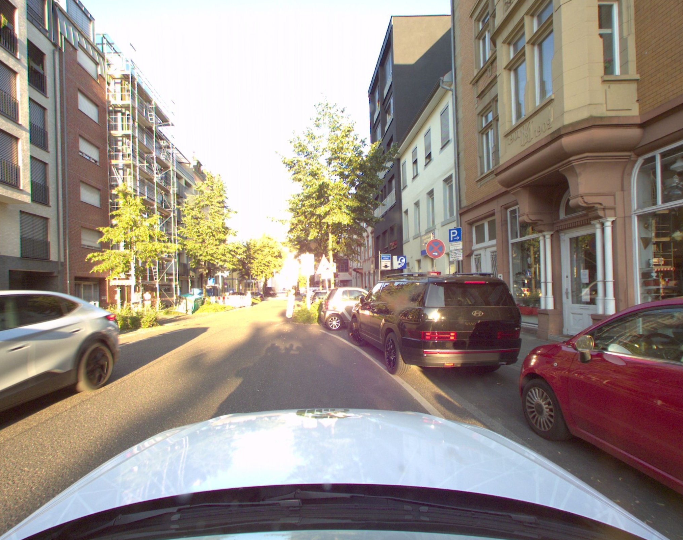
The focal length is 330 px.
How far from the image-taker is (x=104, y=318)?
5189 mm

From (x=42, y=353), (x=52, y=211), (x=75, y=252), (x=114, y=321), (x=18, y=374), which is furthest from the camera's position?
(x=75, y=252)

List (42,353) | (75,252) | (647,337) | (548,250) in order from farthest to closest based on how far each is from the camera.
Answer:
1. (75,252)
2. (548,250)
3. (42,353)
4. (647,337)

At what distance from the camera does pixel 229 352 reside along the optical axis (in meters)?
7.56

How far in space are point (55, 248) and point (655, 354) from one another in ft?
74.8

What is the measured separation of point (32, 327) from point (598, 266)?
9996 mm

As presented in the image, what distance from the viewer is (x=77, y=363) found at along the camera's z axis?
4382 millimetres

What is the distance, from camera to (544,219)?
883 centimetres

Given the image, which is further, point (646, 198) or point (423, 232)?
point (423, 232)

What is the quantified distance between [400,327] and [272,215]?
13563 millimetres

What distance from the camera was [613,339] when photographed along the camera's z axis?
2.79 meters

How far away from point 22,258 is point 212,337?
12.3m

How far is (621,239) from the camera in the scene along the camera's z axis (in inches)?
281

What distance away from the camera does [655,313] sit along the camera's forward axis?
8.33 feet

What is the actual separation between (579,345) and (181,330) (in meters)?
12.8

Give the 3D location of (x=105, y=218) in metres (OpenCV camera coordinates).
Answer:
(-15.99, -3.42, 21.12)

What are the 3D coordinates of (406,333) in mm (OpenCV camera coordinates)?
(1000, 986, 5179)

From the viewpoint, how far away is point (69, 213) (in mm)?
17896

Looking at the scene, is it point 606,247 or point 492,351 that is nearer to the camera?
point 492,351

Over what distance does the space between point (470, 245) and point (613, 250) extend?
6.55 m

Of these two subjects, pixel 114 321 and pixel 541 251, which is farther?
pixel 541 251

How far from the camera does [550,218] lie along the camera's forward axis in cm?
884

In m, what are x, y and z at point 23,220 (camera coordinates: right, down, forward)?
(-15.59, -2.41, 15.00)
